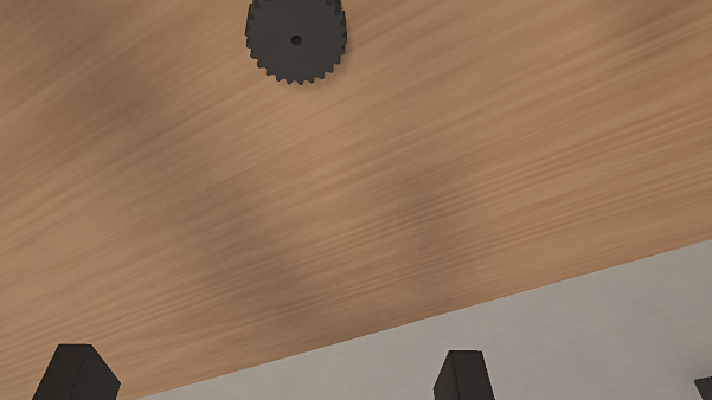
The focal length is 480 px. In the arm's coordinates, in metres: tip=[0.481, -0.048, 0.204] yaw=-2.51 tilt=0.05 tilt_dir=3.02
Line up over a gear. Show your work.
Gear: pixel (296, 28)
Where the gripper would land: (290, 45)
Error right in the picture ≈ 0.003 m
Error up in the picture ≈ 0.008 m
Picture right, in the arm's axes = (cos(yaw), sin(yaw)) = (cos(-2.51), sin(-2.51)) = (-0.807, -0.590)
Picture up, in the arm's axes = (-sin(yaw), cos(yaw)) = (0.590, -0.807)
Move = error right × picture right + error up × picture up = 0.003 × (-0.807, -0.590) + 0.008 × (0.590, -0.807) = (0.002, -0.008) m
New position = tip + move = (0.481, -0.048) + (0.002, -0.008) = (0.483, -0.056) m
Distance to move = √(0.002² + (-0.008)²) = 0.008 m
Lined up to begin with (within 0.02 m)? 0.008 < 0.02, so yes
